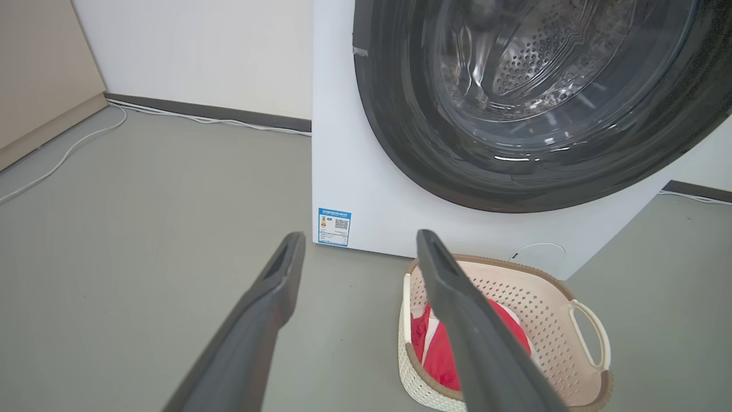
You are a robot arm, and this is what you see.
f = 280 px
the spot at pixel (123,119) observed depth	104 centimetres.
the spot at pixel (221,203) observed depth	77 centimetres.
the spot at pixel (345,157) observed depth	50 centimetres.
